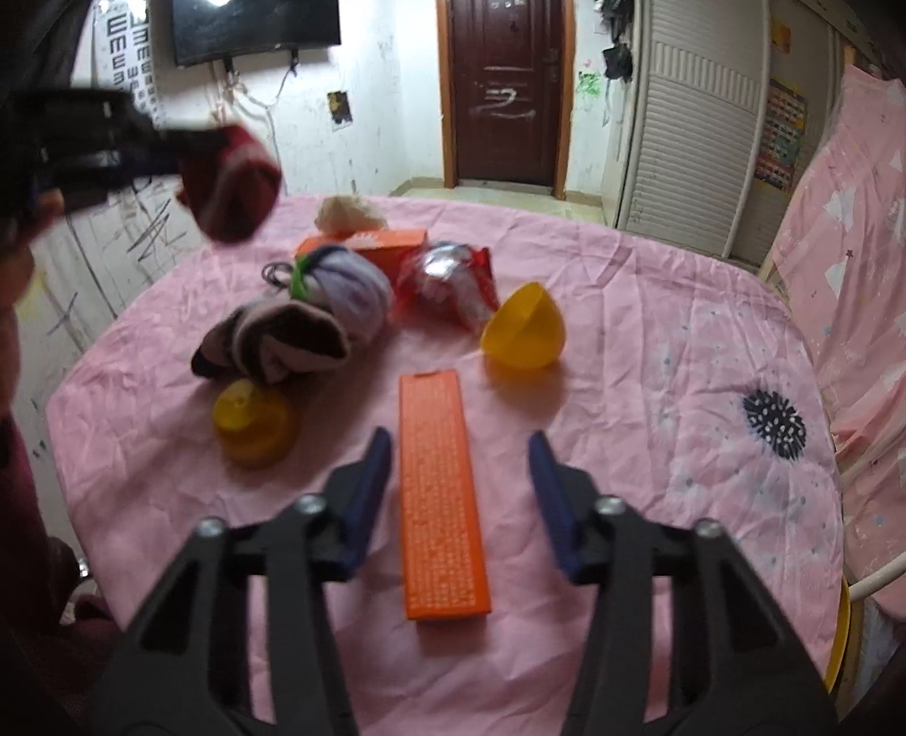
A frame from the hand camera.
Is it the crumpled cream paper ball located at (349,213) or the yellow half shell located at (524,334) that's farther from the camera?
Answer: crumpled cream paper ball
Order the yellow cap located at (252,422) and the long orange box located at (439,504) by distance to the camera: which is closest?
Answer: long orange box
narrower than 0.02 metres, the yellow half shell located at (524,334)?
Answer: No
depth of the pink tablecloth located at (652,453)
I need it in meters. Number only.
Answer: 0.131
